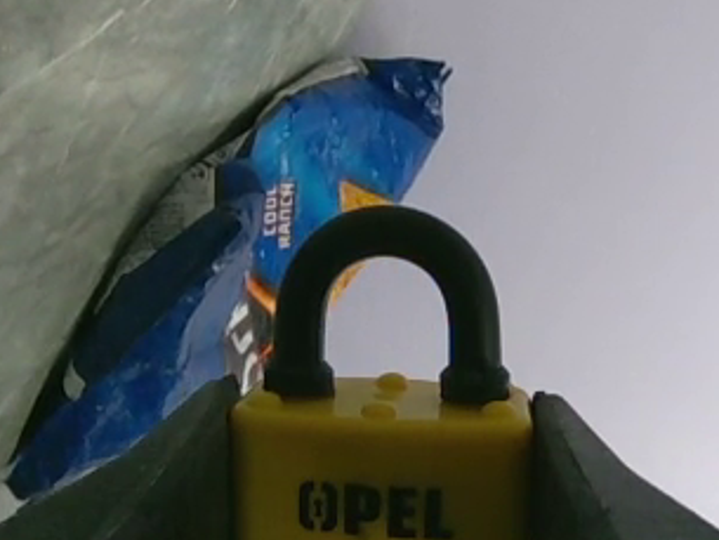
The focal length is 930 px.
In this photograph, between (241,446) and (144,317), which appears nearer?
(241,446)

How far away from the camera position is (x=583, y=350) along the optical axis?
0.619m

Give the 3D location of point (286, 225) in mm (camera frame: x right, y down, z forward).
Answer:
(-36, -22, 472)

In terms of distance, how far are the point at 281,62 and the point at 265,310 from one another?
12.2cm

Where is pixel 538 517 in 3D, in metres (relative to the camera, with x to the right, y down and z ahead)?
(0.024, 0.032, 0.119)

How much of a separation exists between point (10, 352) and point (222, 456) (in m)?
0.211

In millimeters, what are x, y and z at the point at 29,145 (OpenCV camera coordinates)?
(-78, -30, 226)

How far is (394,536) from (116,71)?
0.165 meters

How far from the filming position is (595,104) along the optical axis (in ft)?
1.944

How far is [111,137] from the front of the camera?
277mm

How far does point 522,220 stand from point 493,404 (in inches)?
19.16

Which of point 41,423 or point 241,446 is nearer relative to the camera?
point 241,446

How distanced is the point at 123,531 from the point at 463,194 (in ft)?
1.762

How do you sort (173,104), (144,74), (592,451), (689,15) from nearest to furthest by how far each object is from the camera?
(592,451)
(144,74)
(173,104)
(689,15)

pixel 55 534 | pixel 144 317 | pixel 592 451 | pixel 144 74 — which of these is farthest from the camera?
pixel 144 317

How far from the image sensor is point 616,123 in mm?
593

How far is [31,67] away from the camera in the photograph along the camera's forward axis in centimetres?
20.3

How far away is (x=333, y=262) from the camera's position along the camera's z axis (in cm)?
13.8

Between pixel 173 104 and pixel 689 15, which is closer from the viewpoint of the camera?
pixel 173 104

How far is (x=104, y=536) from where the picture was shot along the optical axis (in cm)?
8.5

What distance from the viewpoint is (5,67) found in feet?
0.629

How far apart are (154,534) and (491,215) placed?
53.4 cm

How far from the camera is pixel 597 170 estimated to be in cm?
59.9
